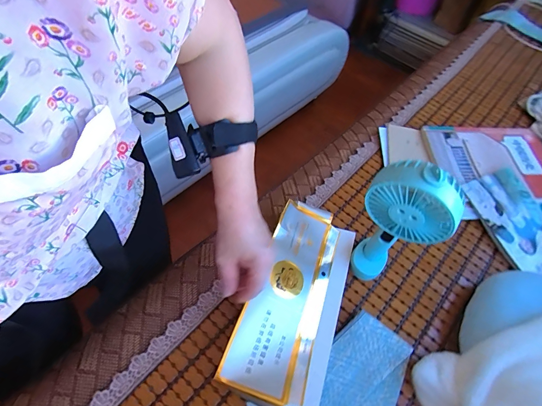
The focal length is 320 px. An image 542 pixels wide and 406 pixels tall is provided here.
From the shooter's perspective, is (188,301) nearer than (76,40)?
No

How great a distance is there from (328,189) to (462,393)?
36.1 centimetres

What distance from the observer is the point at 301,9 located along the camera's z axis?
134.6 cm

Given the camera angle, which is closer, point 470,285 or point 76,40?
point 76,40

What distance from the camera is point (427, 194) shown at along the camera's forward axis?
334 mm

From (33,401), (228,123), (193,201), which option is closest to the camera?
(228,123)

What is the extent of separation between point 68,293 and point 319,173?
1.490 ft

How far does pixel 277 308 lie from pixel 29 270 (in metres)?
0.29

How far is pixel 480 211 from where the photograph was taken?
0.58m

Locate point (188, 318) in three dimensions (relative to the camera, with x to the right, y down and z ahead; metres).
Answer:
(-0.118, 0.167, 0.468)

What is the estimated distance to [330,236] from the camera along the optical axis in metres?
0.55

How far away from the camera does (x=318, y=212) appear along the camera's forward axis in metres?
0.55

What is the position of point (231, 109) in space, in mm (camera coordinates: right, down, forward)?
(-41, -98, 337)

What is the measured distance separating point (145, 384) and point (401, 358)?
0.34 meters

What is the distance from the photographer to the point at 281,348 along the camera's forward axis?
0.42 metres

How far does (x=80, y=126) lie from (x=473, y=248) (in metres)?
0.61

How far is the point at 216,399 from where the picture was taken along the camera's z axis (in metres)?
0.42

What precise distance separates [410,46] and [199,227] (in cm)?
150.3

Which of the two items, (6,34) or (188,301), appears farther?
(188,301)

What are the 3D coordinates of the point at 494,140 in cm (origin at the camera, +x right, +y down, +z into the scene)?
(48.0, -13.5, 67.8)

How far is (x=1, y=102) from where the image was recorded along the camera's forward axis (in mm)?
153

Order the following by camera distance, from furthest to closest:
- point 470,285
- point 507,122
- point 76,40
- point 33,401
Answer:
point 507,122 → point 470,285 → point 33,401 → point 76,40

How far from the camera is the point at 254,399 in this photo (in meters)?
0.39
